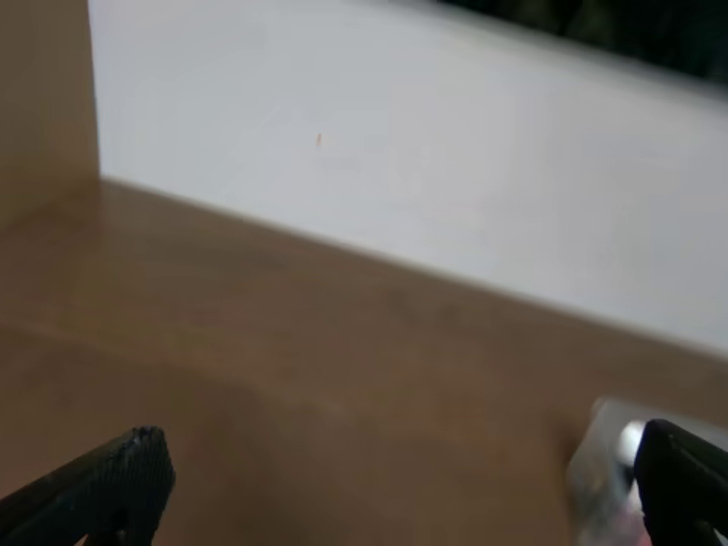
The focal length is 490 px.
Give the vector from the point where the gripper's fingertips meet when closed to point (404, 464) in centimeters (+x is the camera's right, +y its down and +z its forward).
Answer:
(3.8, 16.4, 41.2)

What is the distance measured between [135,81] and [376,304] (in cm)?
48.9

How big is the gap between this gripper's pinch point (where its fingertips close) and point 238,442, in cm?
43.7

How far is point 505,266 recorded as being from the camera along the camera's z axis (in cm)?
79.5

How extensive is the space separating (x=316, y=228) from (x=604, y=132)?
45.8cm

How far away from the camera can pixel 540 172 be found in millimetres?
708

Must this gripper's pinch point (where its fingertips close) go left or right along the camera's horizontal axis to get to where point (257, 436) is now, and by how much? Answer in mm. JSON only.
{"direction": "left", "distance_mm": 111}

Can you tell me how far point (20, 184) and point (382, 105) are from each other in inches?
19.85

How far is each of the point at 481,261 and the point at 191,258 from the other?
17.56 inches

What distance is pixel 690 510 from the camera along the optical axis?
0.247ft

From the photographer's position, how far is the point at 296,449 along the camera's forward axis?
19.53 inches

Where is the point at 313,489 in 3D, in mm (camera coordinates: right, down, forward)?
(-47, 203, 465)

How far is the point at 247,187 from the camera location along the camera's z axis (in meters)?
0.81

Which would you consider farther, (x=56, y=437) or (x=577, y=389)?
(x=577, y=389)

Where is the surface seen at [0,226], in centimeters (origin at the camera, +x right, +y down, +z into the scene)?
(-48.0, -6.1, 67.5)

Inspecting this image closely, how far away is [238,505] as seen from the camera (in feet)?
1.44

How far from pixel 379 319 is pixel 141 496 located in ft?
2.01

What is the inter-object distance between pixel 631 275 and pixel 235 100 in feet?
2.20

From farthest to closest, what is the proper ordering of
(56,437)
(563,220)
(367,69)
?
(563,220) → (367,69) → (56,437)

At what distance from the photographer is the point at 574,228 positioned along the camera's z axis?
74.1 cm

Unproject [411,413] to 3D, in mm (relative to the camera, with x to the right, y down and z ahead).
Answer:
(56, 161, 565)

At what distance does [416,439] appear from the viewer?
0.54 m

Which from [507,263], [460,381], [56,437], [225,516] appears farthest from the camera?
[507,263]

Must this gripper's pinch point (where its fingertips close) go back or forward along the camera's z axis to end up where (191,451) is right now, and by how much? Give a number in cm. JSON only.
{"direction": "forward", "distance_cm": 37.7}

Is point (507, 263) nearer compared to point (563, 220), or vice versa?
point (563, 220)

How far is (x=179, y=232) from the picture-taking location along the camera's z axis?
771 millimetres

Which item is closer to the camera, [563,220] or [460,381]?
[460,381]
